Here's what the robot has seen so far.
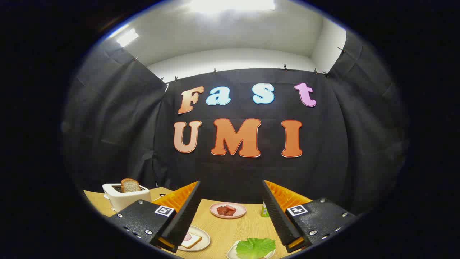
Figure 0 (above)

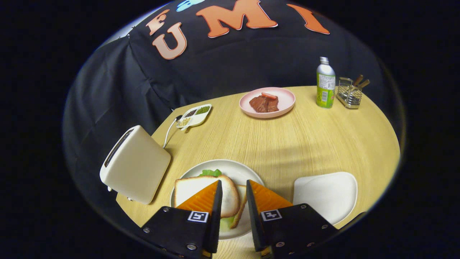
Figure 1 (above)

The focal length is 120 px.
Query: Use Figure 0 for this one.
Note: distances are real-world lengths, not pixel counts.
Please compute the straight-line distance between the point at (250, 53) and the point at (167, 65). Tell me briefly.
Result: Roughly 1.522 m in a straight line.
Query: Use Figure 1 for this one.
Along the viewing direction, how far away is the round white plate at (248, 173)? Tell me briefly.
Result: 0.208 m, roughly.
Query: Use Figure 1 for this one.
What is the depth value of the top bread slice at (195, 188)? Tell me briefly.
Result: Somewhere near 0.176 m.
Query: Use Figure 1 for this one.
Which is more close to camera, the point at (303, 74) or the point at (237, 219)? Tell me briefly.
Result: The point at (237, 219) is closer.
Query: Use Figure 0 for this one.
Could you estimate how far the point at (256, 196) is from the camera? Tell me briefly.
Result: 0.703 m or so.
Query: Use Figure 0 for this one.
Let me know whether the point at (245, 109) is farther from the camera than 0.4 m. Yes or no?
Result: Yes
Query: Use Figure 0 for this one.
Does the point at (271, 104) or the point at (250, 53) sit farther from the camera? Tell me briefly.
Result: The point at (250, 53) lies farther out.
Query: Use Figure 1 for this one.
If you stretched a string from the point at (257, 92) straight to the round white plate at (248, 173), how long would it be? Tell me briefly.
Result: Roughly 0.382 m.
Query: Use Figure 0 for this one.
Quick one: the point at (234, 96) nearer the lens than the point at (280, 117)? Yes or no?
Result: No
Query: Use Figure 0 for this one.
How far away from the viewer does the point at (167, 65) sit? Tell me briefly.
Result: 1.583 m from the camera.
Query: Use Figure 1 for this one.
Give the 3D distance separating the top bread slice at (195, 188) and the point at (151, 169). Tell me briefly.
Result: The distance is about 0.166 m.
